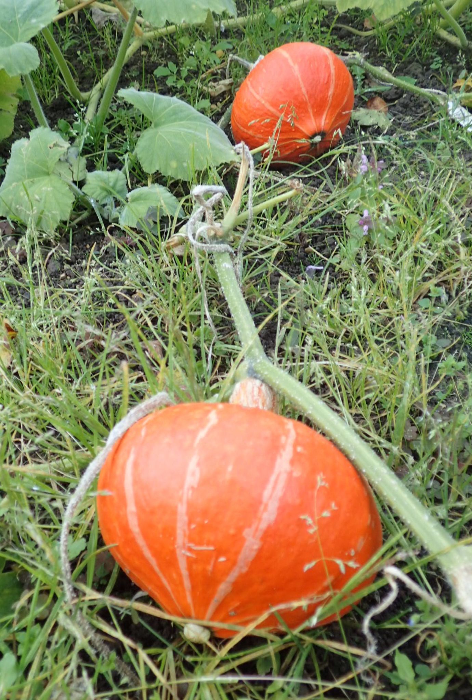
How big is the large pumpkin leaf located at [176, 136] along its longest side (feet)? Just the number.
=> 0.7
What's the distance from my viewpoint to the green vine stem located at [116, 71] (feet)? Just the number.
=> 5.0
